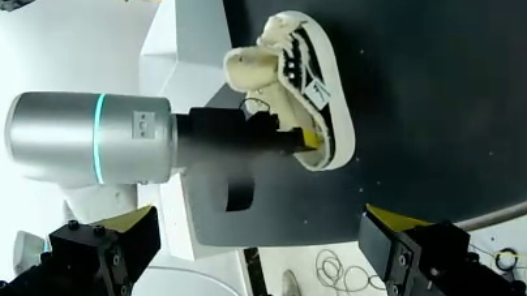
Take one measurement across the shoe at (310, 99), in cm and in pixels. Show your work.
Real size ≈ 20.0 cm
Edges: (260, 39), (353, 150)
Size in the image = √((353 − 260)² + (150 − 39)²) = 145 px
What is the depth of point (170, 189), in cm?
143.3
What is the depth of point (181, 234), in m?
1.30
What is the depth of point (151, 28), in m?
0.79
